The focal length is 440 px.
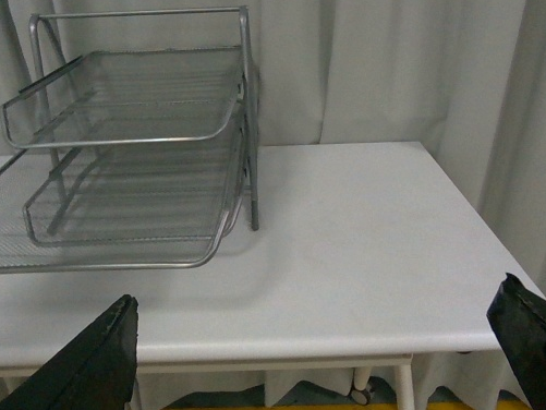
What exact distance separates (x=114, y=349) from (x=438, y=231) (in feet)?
1.80

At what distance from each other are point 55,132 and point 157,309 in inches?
11.11

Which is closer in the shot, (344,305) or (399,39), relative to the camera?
(344,305)

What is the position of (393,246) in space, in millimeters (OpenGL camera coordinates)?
(152, -53, -550)

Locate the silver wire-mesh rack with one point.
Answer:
[130, 149]

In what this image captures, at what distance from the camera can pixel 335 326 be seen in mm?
441

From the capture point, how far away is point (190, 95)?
0.68 meters

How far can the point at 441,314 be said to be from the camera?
17.77 inches

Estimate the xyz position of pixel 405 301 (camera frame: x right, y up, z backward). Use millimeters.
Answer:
(142, -103, -469)

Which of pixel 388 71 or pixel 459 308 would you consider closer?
pixel 459 308

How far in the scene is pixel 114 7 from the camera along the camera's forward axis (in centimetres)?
64.0

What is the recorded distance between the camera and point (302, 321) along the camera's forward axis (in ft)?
1.47

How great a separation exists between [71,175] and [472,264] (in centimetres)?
60.2

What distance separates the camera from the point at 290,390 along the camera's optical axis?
115.6cm

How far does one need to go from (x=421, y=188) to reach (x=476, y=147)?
150mm

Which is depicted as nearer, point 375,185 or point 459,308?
point 459,308

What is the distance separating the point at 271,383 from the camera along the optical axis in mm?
1062

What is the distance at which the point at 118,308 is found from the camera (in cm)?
9.1
